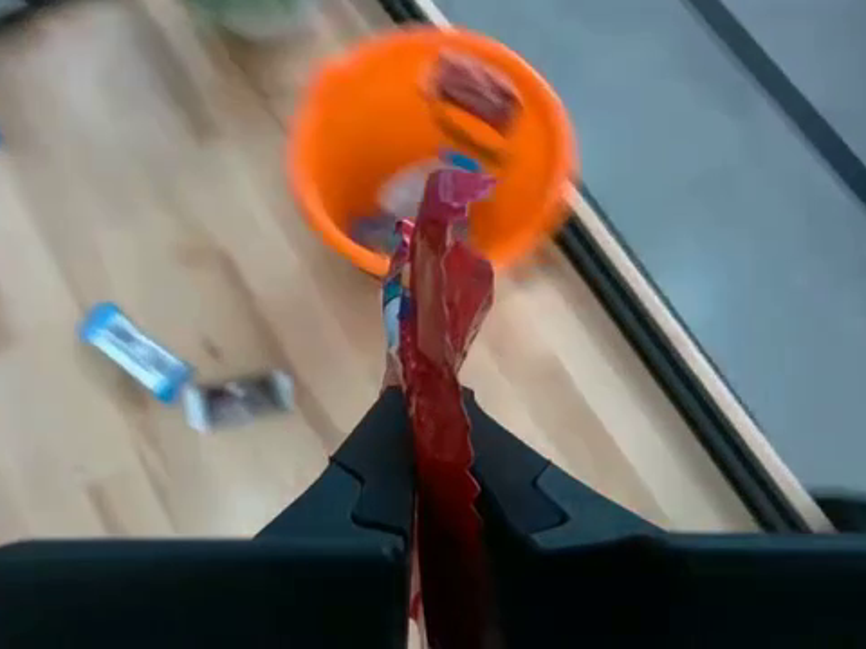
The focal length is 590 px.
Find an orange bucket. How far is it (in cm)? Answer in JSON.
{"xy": [370, 127], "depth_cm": 41.6}
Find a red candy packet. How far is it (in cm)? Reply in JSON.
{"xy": [439, 273], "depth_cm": 8.4}
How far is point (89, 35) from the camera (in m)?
0.539
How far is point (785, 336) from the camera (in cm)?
131.4
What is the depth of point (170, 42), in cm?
53.5
